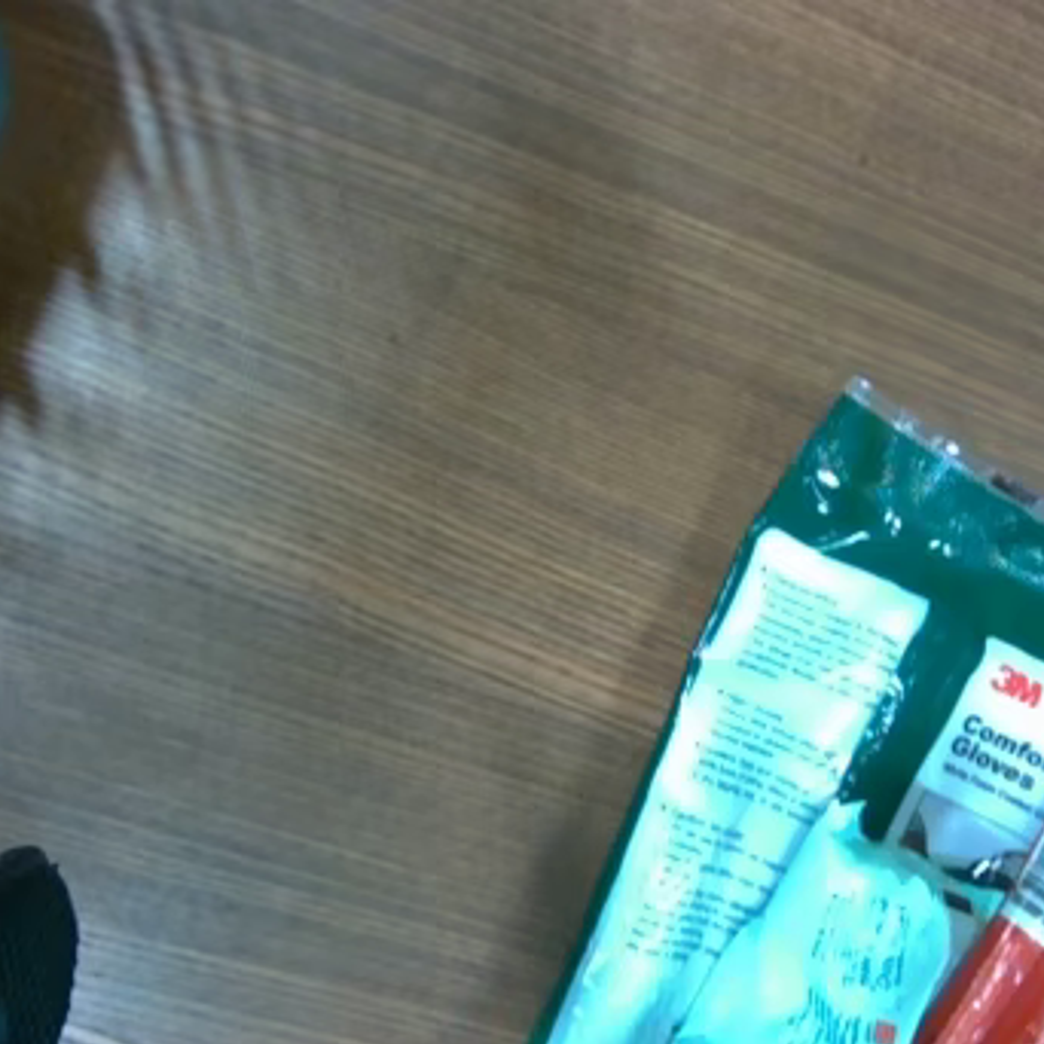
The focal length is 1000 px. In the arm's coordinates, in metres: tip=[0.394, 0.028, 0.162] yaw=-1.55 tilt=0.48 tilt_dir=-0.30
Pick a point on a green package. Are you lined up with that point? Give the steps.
Green package: pixel (932, 660)
Where the gripper would land: (525, 675)
Offset right in the image ≈ 0.110 m
Offset up in the image ≈ 0.005 m
Image right, in the arm's axes = (cos(yaw), sin(yaw)) = (cos(-1.55), sin(-1.55)) = (0.021, -1.000)
Image up, in the arm's axes = (-sin(yaw), cos(yaw)) = (1.000, 0.021)
Move = offset right × image right + offset up × image up = 0.110 × (0.021, -1.000) + 0.005 × (1.000, 0.021) = (0.007, -0.110) m
Target = tip + move = (0.394, 0.028) + (0.007, -0.110) = (0.401, -0.082) m
Length of the move = √(0.007² + (-0.110)²) = 0.110 m
Lined up (within 0.02 m)? 0.110 ≥ 0.02, so no
